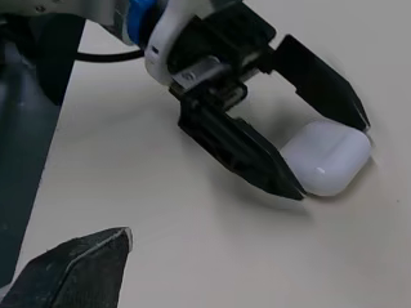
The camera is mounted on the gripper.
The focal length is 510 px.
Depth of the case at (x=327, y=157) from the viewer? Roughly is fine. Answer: About 27 cm
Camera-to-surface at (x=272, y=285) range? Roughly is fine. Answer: About 23 cm
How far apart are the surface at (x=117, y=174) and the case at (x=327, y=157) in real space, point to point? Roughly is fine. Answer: About 13 cm
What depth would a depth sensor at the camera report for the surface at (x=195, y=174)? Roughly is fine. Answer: About 30 cm
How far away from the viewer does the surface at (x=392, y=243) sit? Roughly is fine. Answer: About 23 cm
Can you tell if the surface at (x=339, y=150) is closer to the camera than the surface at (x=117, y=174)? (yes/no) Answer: Yes
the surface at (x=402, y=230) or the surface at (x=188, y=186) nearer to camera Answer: The surface at (x=402, y=230)
